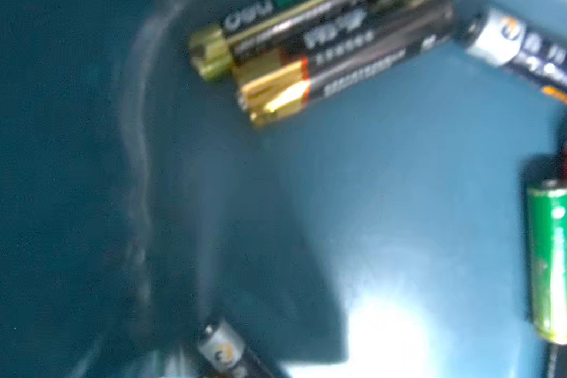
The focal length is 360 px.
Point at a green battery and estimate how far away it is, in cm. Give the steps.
Pixel: (550, 197)
Endpoints: (551, 179), (554, 342)
Span in pixels = sqrt((554 - 551)^2 + (342 - 179)^2) = 163 px
True span ≈ 4.2 cm
Depth = focal length * true span / span in pixels = 360 * 4.2 / 163 = 9.3 cm
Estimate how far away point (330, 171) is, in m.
0.093
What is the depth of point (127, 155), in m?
0.087
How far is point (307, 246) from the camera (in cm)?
9.7
